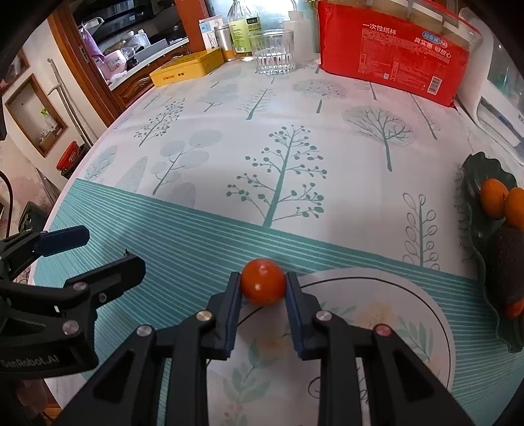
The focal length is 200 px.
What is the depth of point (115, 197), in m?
0.201
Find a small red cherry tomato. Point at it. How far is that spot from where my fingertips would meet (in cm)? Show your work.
Where the fingertips would meet: pixel (264, 280), depth ≈ 12.9 cm
Small red cherry tomato: pixel (263, 281), depth ≈ 10.9 cm
Forward = object depth - fingertip depth = 10.9 - 12.9 = -2.0 cm
Right of the fingertips ≈ -0.1 cm
Down from the fingertips ≈ -0.5 cm
Distance = √(forward² + right² + down²) = √((-2.0)² + (-0.1)² + (-0.5)²) = 2.1 cm
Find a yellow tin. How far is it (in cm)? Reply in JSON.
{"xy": [186, 69], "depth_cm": 33.4}
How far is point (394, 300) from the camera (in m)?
0.110
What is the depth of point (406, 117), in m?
0.196
